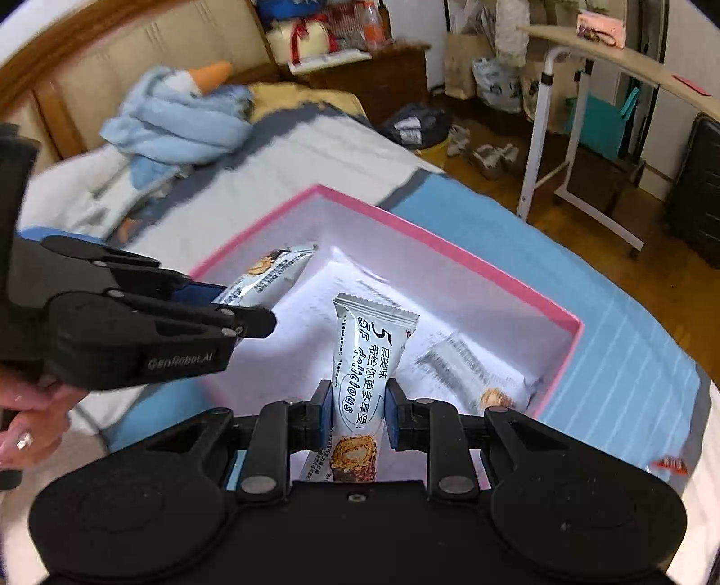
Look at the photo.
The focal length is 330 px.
Of the stuffed duck near (179, 121) and the matching white snack bar near (371, 351), the one farther from the camera is the stuffed duck.
From the lens, the spot at (315, 82) is about 75.9 cm away.
Measured from the camera, the spot at (146, 389) is 35.0 cm away.
From where the picture was taken, the spot at (594, 78) is about 89.9 cm away.
Looking through the camera, the spot at (596, 280) is about 33.4 cm away.
The depth gap between the spot at (328, 311) and the farther spot at (163, 192) is 24.4 cm.
The range from the camera to the spot at (175, 398) is 33.7 cm.
